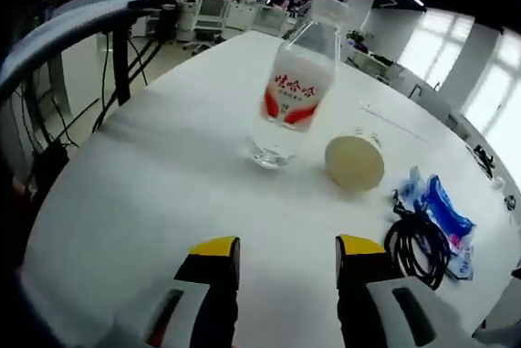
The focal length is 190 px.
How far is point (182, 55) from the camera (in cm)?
223.4
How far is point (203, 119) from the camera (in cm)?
23.8
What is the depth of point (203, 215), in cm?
14.9
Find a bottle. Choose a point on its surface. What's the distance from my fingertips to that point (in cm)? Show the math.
Where the fingertips would meet: pixel (283, 227), depth ≈ 12.4 cm
Bottle: pixel (303, 73), depth ≈ 13.8 cm
Ahead = object depth - fingertip depth = 13.8 - 12.4 = 1.4 cm
Right of the fingertips ≈ 1.5 cm
Down from the fingertips ≈ -11.2 cm
Straight-line distance = √(ahead² + right² + down²) = √(1.4² + 1.5² + (-11.2)²) = 11.4 cm
